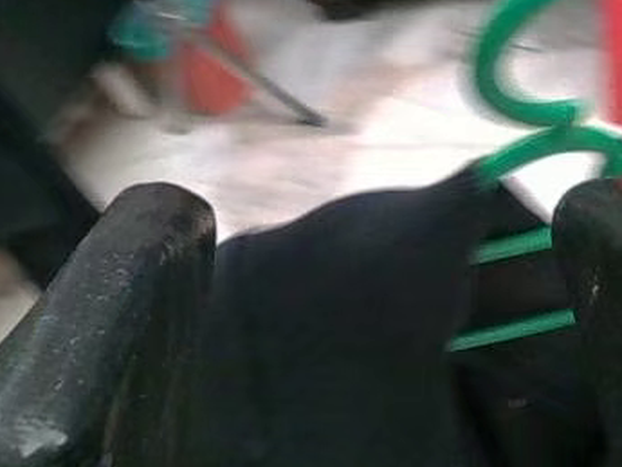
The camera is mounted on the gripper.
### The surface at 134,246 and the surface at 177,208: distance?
0.6 inches

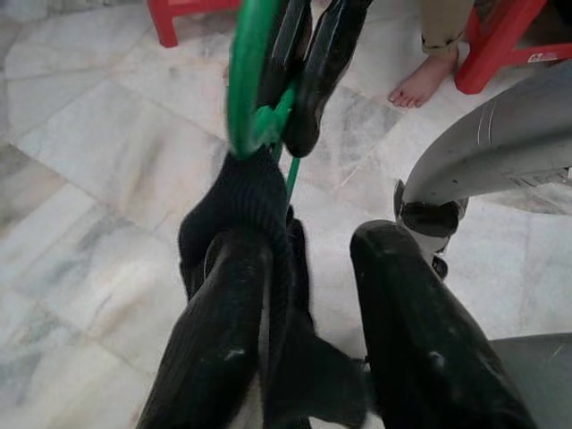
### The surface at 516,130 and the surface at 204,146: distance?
30.3 inches

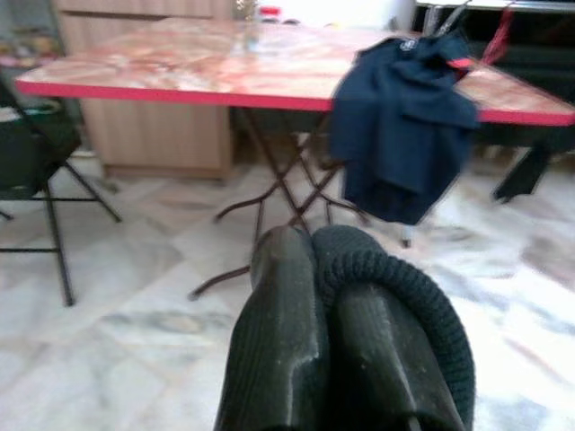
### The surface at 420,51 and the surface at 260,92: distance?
11.1 inches

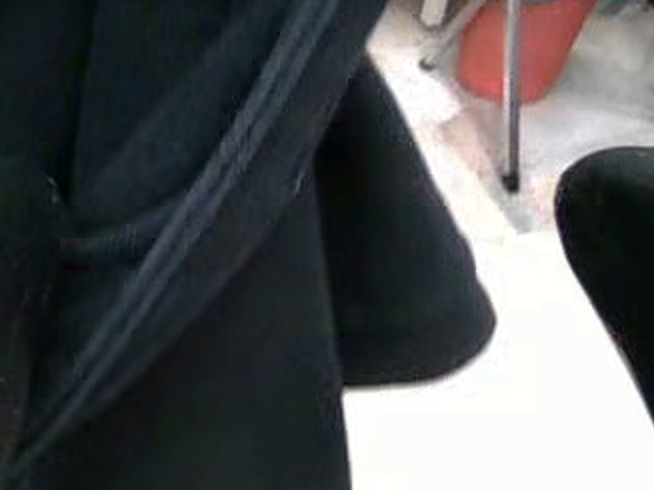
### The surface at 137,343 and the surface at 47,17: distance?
1.8 inches

